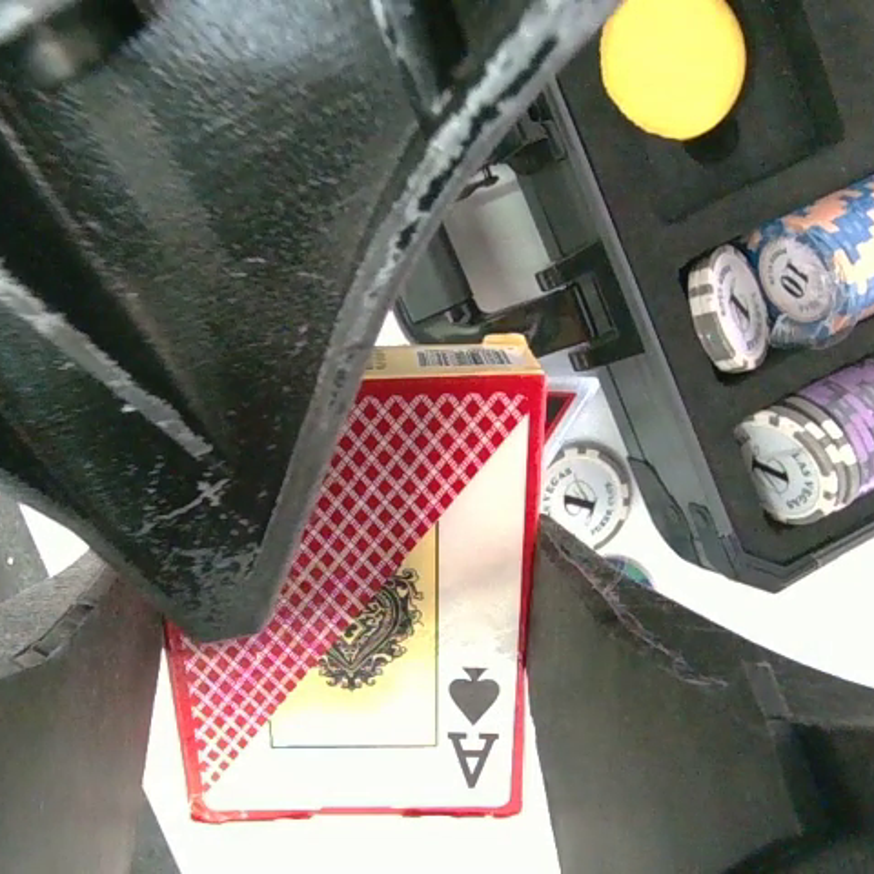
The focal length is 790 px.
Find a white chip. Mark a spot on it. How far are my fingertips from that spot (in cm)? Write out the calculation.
Where the fingertips would meet: pixel (349, 526), depth: about 14.9 cm
White chip: pixel (729, 310), depth: about 23.7 cm
Ahead = object depth - fingertip depth = 23.7 - 14.9 = 8.8 cm
Right of the fingertips: about 11.4 cm
Down from the fingertips: about -5.5 cm
Distance = sqrt(ahead^2 + right^2 + down^2) = sqrt(8.8^2 + 11.4^2 + (-5.5)^2) = 15.4 cm
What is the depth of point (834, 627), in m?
0.311
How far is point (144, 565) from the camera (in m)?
0.100
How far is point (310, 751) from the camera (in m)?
0.146
